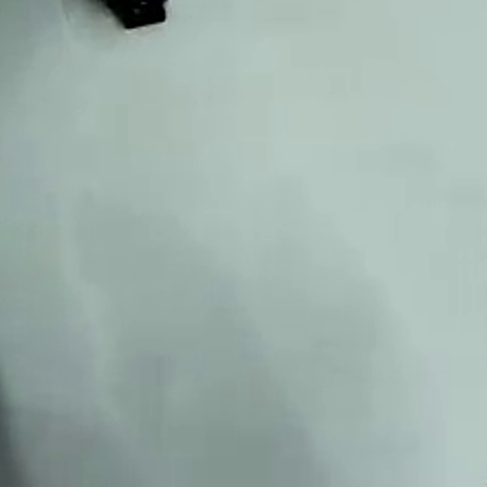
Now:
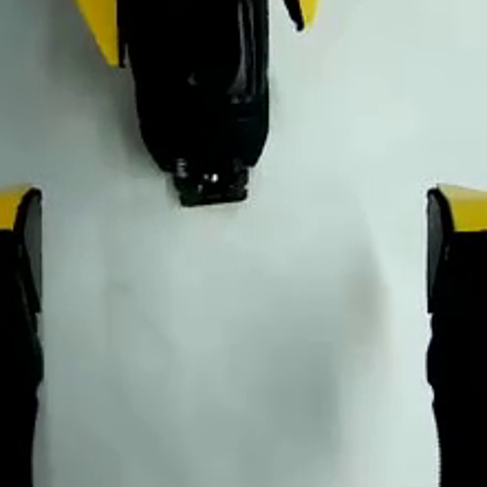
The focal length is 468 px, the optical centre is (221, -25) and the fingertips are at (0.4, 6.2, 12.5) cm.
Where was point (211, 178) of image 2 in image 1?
[143, 3]
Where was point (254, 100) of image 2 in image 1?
out of view
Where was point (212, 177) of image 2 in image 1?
[144, 3]
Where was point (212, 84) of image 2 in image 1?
out of view
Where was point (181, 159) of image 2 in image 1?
out of view
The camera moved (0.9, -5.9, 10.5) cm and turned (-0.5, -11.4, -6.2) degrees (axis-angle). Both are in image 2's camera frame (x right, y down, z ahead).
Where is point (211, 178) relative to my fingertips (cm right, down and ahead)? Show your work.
Match in image 1: (143, 3)
Lens distortion: too large to triangulate
Depth by eye ≈ 14.9 cm
Right of the camera ≈ -0.3 cm
Down from the camera ≈ 6.9 cm
Offset = (right, down, depth) - fingertips = (-0.3, 6.9, 14.9) - (0.4, 6.2, 12.5) = (-0.7, 0.7, 2.4) cm
Is that point where the fingertips would close? no
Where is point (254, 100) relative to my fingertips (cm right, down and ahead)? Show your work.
Match in image 1: out of view, so can't triangulate
Depth by eye ≈ 14.4 cm
Right of the camera = (x - centre x) · depth / focal length = (254 - 221) · 14.4 / 468 = 1.0 cm
Down from the camera = (y - centre y) · depth / focal length = (100 - (-25)) · 14.4 / 468 = 3.8 cm
Offset = (right, down, depth) - fingertips = (1.0, 3.8, 14.4) - (0.4, 6.2, 12.5) = (0.6, -2.4, 1.9) cm
Is that point where the fingertips would close? no
